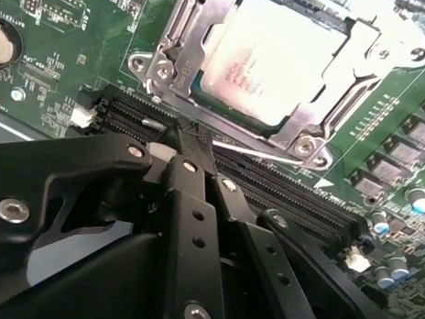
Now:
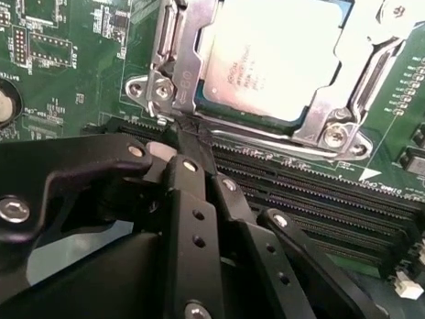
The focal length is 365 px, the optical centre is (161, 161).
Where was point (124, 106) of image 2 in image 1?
[122, 77]
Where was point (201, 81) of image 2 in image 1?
[201, 71]
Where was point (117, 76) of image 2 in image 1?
[123, 47]
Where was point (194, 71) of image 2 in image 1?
[197, 62]
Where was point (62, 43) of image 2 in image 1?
[76, 3]
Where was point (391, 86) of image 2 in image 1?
[360, 115]
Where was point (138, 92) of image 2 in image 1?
[139, 66]
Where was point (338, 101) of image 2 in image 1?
[315, 118]
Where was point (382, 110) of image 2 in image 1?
[348, 133]
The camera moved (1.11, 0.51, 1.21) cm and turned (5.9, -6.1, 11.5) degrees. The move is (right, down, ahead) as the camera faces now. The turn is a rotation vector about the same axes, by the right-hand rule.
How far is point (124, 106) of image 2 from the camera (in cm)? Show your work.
In image 1: (122, 77)
Lens distortion: small
Without the rotation = (122, 77) rotated by (-5.9, 6.1, -11.5) degrees = (149, 121)
Disparity in x = 149 - 124 = 25 px
Pixels from centre = 149 - 161 = -12 px
Depth = (focal length × move right - pixels from centre × move ahead) / disparity = (365 × 1.11 - (-12) × 1.21) / 25 = (405.15 - (-14.52)) / 25 = 419.67 / 25 = 16.8 cm
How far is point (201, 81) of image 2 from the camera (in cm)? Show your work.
In image 1: (201, 71)
Lens distortion: small
Without the rotation = (201, 71) rotated by (-5.9, 6.1, -11.5) degrees = (224, 99)
Disparity in x = 224 - 201 = 23 px
Pixels from centre = 224 - 161 = 63 px
Depth = (focal length × move right - pixels from centre × move ahead) / disparity = (365 × 1.11 - 63 × 1.21) / 23 = (405.15 - 76.23) / 23 = 328.92 / 23 = 14.3 cm
